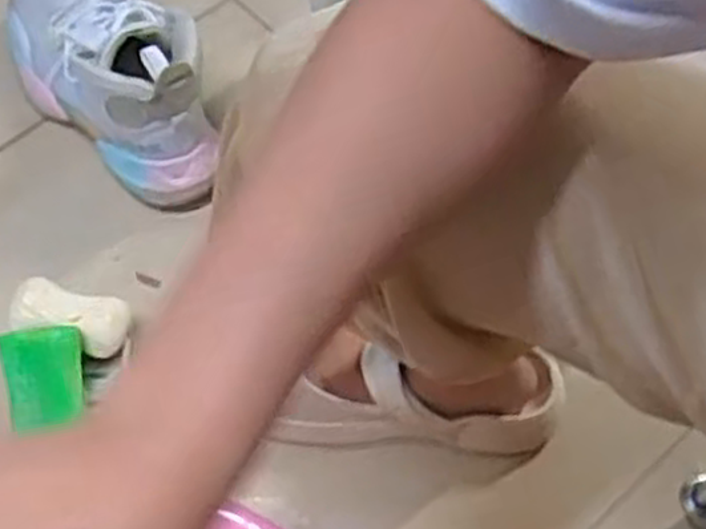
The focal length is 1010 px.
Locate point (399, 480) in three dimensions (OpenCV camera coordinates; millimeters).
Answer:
(36, 171, 791)

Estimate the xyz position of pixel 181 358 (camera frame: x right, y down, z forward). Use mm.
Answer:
(-50, 27, 288)

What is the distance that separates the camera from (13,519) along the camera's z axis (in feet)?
0.872

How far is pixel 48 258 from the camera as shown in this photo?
857 millimetres

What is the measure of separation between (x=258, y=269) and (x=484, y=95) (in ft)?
0.300

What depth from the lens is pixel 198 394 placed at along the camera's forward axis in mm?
288

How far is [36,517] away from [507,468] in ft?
1.925

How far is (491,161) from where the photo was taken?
33.7cm

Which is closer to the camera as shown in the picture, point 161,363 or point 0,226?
point 161,363

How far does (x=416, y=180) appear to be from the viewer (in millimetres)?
318

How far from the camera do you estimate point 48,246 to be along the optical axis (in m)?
0.877

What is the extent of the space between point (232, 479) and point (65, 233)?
0.651 m

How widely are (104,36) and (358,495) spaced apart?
443mm

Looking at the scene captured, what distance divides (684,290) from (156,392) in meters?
0.262

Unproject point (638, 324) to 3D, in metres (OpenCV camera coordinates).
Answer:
(0.128, 0.028, 0.460)

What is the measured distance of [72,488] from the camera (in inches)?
10.71

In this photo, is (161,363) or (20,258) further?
(20,258)

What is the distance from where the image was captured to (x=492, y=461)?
80.8cm

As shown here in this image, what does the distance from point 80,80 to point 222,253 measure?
22.64 inches

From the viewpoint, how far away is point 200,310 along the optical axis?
293 millimetres
